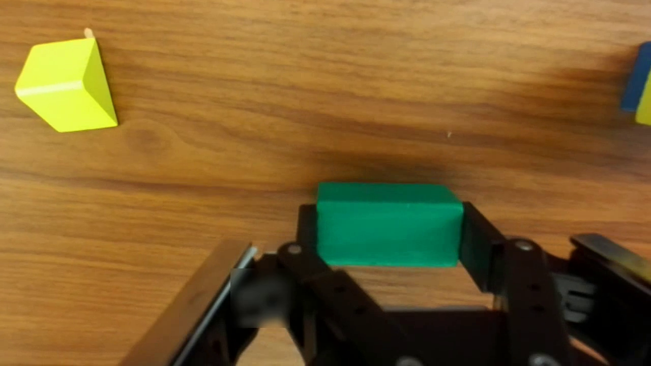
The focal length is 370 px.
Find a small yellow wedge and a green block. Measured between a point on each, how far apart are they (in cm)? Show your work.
Small yellow wedge: at (69, 89), depth ≈ 15.2 cm
Green block: at (388, 234), depth ≈ 15.2 cm
Difference in the image plane ≈ 14.3 cm
Depth difference = 15.2 − 15.2 = 0.0 cm
Straight-line distance = √(difference in the image plane² + depth difference²) = √(14.3² + 0.0²) = 14.3 cm
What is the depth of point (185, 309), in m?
0.092
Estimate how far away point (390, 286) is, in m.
0.196
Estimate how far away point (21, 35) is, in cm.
16.7
